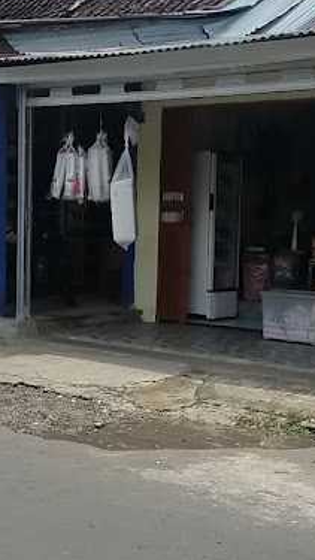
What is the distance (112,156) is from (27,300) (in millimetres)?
2179

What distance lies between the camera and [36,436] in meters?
7.34

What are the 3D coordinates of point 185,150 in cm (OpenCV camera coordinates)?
(35, -159, 1305)

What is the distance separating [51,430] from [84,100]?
508cm

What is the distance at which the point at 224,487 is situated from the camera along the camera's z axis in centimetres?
613

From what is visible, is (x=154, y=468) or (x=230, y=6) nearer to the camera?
(x=154, y=468)

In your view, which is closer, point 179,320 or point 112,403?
point 112,403

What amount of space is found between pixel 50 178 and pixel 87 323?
2.83m

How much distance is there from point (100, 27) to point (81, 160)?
1.62 metres

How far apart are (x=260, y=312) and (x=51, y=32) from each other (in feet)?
14.2

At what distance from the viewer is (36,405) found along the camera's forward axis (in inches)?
331

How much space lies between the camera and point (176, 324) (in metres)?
13.2

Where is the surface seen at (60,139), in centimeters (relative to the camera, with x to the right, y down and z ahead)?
(-134, -193, 1470)

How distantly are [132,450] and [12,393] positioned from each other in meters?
2.12

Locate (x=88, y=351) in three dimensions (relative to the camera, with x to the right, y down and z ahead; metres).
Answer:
(-0.72, 0.75, 11.07)

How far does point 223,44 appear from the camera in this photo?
974 cm

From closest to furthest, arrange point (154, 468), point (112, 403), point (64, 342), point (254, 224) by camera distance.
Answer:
point (154, 468) < point (112, 403) < point (64, 342) < point (254, 224)

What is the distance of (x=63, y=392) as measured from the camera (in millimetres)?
8897

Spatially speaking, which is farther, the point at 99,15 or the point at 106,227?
the point at 106,227

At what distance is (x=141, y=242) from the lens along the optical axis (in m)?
13.4

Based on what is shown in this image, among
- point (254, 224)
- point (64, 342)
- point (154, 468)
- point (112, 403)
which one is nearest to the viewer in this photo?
point (154, 468)

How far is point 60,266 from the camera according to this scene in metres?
14.6

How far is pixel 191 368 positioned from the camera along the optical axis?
10.2 metres
